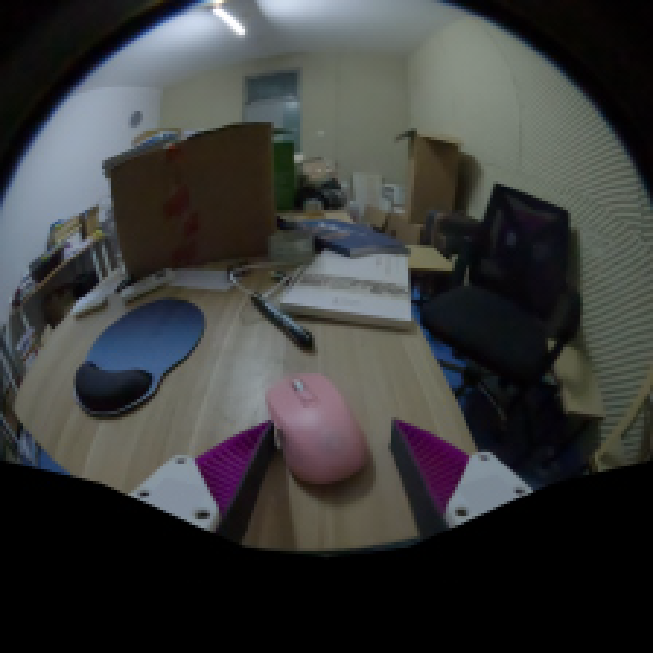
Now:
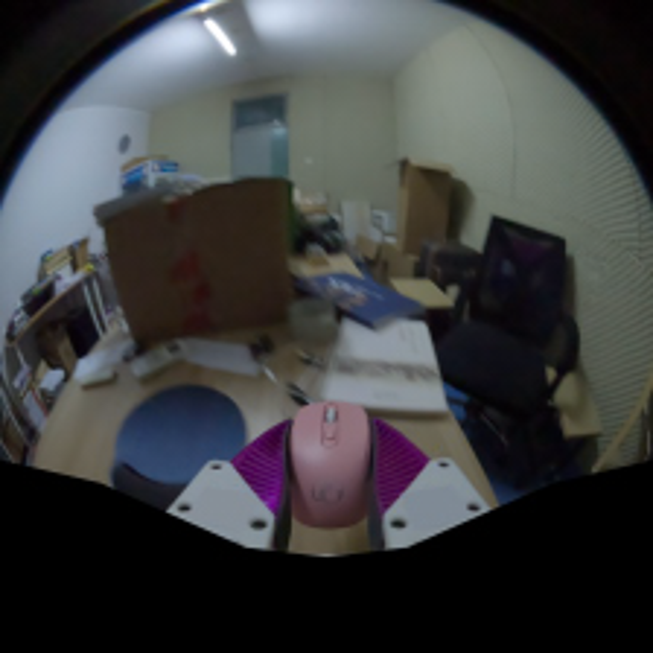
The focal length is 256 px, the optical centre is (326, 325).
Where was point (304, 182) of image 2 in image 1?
[314, 151]
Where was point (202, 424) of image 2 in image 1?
[167, 326]
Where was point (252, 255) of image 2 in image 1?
[237, 188]
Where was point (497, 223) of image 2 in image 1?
[499, 190]
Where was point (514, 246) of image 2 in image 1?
[516, 213]
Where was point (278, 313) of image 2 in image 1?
[261, 244]
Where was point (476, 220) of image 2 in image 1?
[483, 192]
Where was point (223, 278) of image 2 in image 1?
[210, 210]
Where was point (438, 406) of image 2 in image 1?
[402, 317]
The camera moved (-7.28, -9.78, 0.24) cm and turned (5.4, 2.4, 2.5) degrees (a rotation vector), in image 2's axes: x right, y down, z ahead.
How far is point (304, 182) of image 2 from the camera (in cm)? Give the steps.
Same point in image 1: (314, 151)
Lens distortion: too large to triangulate
Depth ≈ 320.3 cm
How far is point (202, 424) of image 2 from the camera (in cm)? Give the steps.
Same point in image 1: (167, 326)
Lens distortion: too large to triangulate
Depth ≈ 31.0 cm
